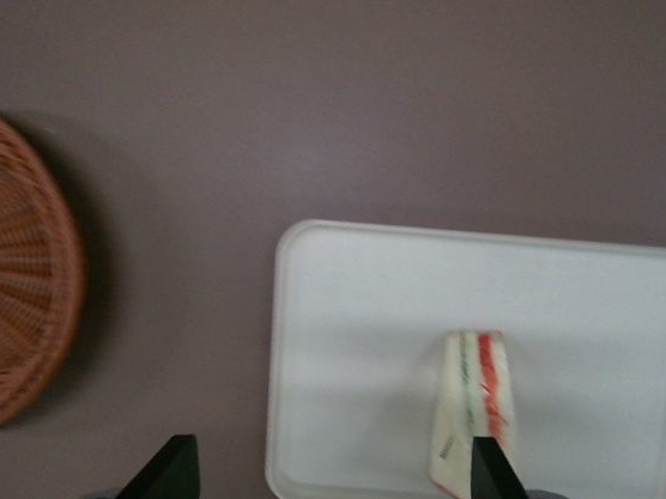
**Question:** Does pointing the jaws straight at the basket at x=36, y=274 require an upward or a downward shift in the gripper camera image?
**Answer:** Up.

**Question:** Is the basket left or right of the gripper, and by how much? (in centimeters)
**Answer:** 28 cm left.

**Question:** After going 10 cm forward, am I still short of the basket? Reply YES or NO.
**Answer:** YES.

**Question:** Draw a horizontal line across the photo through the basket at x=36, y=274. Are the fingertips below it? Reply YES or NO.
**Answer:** YES.

